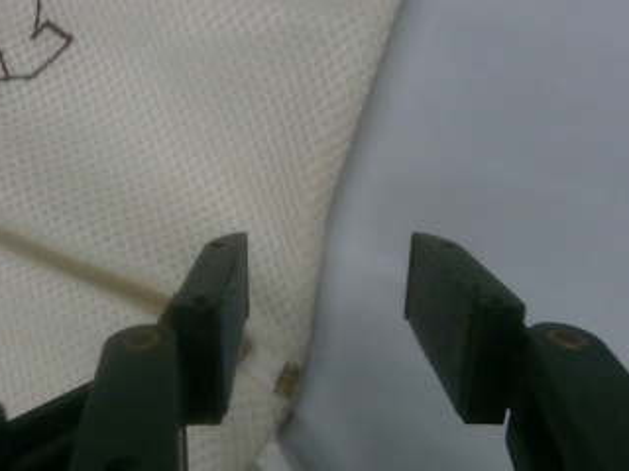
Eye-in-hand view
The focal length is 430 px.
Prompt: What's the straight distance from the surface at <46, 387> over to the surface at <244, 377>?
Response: 8.6 cm

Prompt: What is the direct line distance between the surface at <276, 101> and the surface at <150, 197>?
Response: 5.9 cm

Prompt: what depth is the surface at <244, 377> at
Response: 14.5 cm

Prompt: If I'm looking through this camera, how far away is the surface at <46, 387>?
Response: 16.3 cm

